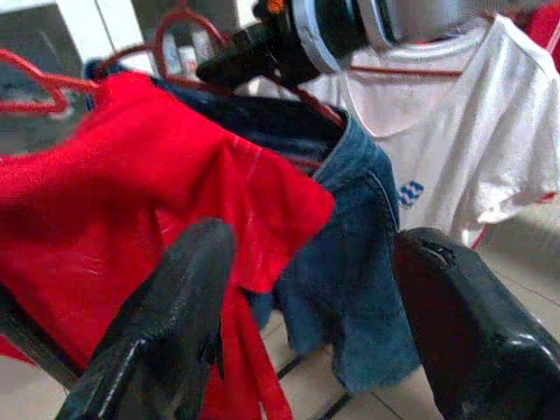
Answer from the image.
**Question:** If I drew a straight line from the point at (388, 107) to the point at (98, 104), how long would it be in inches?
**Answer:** ~15.2 inches

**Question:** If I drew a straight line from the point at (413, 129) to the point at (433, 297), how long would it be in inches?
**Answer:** ~17.8 inches

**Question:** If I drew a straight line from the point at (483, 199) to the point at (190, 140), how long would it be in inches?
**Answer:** ~18.6 inches

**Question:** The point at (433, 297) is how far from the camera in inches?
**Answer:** It's about 3.0 inches away.

